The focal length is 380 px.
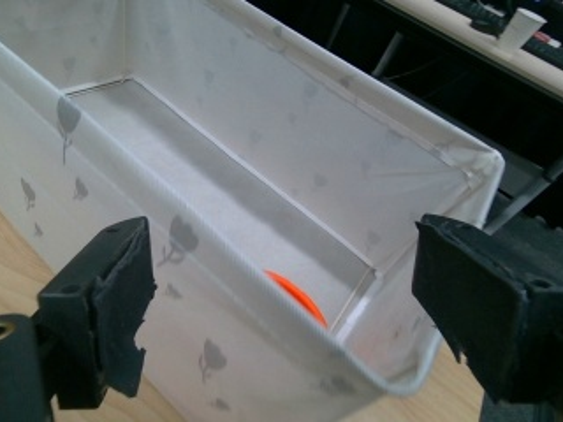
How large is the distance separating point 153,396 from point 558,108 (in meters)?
1.081

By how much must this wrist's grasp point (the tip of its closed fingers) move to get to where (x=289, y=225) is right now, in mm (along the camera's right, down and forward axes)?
(9, 12, 363)

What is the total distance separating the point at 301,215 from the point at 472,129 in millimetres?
1448

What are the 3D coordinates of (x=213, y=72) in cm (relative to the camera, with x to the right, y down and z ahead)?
(-8.7, -17.6, 48.0)

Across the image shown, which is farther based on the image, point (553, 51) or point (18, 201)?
point (553, 51)

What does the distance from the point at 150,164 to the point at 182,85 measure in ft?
0.437

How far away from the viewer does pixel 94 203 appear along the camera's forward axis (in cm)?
21.6

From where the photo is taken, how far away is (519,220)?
208.3 centimetres

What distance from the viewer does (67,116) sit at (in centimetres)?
19.5

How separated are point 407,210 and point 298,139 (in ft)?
0.484

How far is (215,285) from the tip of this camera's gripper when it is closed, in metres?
0.082

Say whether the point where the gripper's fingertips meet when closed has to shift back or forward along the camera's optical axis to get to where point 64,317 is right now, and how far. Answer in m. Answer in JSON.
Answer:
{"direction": "back", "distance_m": 0.051}

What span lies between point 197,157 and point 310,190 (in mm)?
153

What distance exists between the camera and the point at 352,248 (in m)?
0.485

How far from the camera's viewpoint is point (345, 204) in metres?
0.464

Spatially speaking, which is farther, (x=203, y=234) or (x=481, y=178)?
(x=481, y=178)

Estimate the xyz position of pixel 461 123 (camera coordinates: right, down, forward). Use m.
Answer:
(0.757, -0.368, 1.669)

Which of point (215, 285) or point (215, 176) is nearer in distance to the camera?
point (215, 285)

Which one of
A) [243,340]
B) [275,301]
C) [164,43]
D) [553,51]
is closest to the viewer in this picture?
[275,301]

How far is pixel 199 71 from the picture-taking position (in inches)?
19.31

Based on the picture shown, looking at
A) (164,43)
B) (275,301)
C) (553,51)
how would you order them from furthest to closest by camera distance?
1. (553,51)
2. (164,43)
3. (275,301)

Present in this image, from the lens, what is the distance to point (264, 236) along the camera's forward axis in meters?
0.451

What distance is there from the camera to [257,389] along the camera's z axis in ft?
0.675

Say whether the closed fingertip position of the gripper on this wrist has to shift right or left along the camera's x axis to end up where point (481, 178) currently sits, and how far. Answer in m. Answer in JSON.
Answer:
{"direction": "right", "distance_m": 0.178}

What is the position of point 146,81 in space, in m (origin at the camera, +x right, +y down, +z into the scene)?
(-0.199, -0.191, 0.551)

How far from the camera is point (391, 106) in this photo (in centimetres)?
38.1

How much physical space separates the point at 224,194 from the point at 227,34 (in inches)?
7.42
